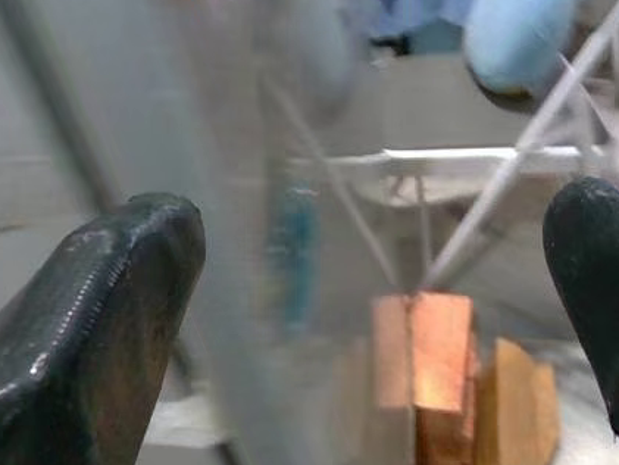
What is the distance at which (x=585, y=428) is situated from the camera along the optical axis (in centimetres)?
94.7

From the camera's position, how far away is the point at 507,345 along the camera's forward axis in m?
1.00

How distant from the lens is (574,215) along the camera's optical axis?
91 millimetres

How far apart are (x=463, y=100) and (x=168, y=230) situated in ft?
3.15

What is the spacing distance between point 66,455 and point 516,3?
96.0 cm

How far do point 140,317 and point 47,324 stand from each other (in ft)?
0.05

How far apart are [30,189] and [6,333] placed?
171mm

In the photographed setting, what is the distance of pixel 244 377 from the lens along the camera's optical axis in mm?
276

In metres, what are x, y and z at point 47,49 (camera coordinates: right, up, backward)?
(-0.082, 0.057, -0.187)

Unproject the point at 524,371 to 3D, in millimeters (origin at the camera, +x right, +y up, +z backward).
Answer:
(354, -228, -987)

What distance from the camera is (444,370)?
840mm

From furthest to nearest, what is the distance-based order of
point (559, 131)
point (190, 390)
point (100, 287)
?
point (559, 131)
point (190, 390)
point (100, 287)

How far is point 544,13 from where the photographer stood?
2.770 feet

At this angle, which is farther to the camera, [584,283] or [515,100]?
[515,100]

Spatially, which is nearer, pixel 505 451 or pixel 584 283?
pixel 584 283

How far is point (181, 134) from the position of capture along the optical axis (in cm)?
20.4

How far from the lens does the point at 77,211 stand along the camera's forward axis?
223mm

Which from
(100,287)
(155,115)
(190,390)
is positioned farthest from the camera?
(190,390)

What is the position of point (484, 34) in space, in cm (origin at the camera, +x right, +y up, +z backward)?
(29.3, 33.1, -97.0)

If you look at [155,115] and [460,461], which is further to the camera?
[460,461]

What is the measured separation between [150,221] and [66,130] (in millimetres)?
138

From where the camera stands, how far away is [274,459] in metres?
0.31

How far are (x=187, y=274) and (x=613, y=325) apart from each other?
63mm
